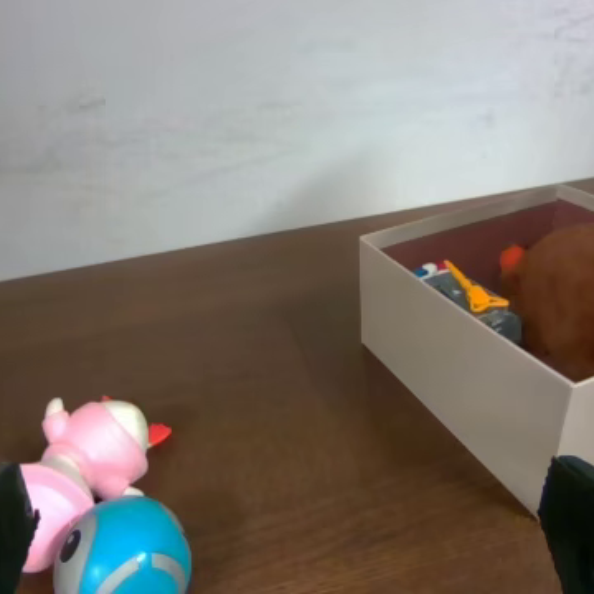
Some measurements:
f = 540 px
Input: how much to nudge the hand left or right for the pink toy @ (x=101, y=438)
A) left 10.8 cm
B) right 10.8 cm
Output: A) left 10.8 cm
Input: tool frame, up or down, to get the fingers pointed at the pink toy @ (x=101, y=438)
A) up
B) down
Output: B) down
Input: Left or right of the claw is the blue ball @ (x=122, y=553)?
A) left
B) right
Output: A) left
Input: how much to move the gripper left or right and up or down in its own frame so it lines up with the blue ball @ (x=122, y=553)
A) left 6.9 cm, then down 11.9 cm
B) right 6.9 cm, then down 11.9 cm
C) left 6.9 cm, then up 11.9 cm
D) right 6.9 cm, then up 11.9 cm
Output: A) left 6.9 cm, then down 11.9 cm
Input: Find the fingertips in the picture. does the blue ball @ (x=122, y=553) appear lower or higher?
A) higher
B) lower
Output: B) lower
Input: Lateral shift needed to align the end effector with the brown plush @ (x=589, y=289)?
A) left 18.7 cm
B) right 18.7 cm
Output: B) right 18.7 cm
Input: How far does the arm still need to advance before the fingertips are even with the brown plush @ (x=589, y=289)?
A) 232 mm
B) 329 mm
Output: A) 232 mm
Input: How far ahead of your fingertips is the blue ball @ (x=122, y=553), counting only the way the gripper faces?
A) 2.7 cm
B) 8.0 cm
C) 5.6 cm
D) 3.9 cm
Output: B) 8.0 cm
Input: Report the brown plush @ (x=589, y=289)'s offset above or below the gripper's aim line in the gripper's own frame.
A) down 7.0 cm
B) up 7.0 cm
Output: A) down 7.0 cm
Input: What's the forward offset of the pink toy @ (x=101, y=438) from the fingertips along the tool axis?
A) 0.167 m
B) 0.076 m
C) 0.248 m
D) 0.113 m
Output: A) 0.167 m
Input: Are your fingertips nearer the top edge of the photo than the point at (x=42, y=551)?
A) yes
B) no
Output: A) yes
